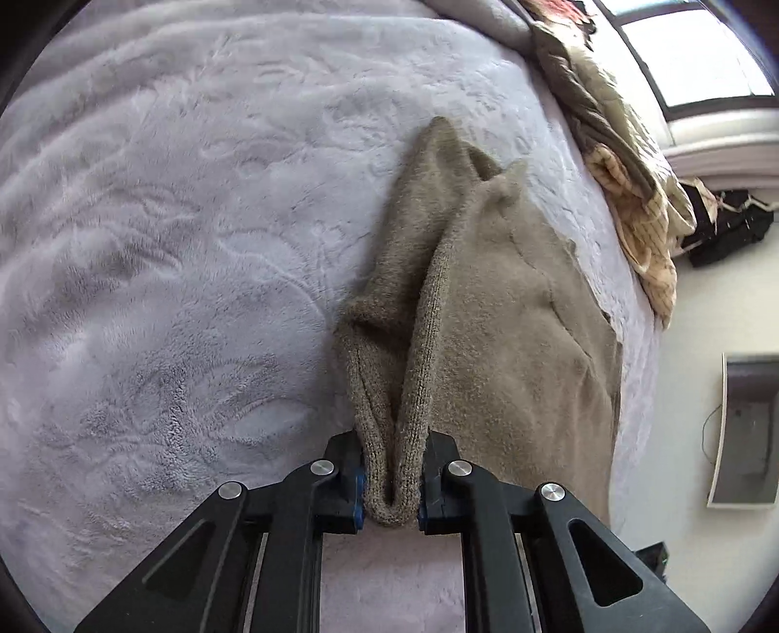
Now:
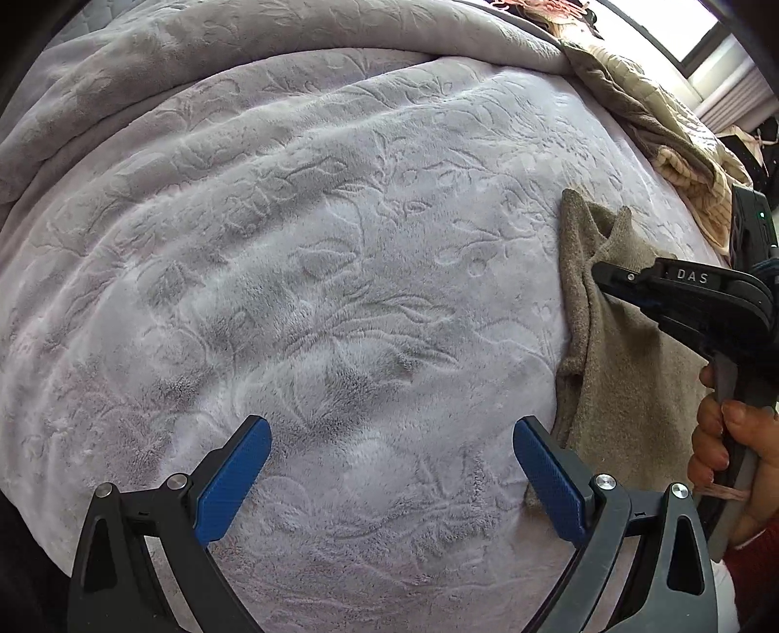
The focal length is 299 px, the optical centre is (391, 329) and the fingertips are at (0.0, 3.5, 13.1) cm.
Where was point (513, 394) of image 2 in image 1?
[240, 325]
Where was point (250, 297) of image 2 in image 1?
[36, 183]
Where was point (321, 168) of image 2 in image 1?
[148, 60]
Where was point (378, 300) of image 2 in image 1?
[123, 188]
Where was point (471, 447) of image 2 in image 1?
[167, 376]
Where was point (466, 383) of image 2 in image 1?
[178, 296]
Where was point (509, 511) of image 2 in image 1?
[230, 476]
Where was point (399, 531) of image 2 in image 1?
[92, 456]
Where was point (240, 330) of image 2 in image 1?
[22, 216]
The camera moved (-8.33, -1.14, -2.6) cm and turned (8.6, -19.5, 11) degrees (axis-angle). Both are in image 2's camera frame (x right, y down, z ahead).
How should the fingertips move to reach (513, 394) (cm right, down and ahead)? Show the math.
Match in image 1: (240, 325)
Lens distortion: too large to triangulate
Depth by eye ≈ 14.8 cm
Right of the camera ≈ 6.6 cm
Down from the camera ≈ 3.5 cm
From the fingertips = (right, down, depth) - fingertips = (6.6, 3.5, 14.8) - (0.0, 3.5, 13.1) = (6.6, 0.0, 1.7) cm
Would closing now pinch that exact spot? no
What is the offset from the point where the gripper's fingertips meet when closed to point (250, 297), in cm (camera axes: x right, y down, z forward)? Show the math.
Match in image 1: (36, 183)
Lens distortion: too large to triangulate
Depth by eye ≈ 13.4 cm
Right of the camera ≈ -6.9 cm
Down from the camera ≈ -1.6 cm
From the fingertips = (right, down, depth) - fingertips = (-6.9, -1.6, 13.4) - (0.0, 3.5, 13.1) = (-6.9, -5.1, 0.3) cm
Would closing now pinch that exact spot? no
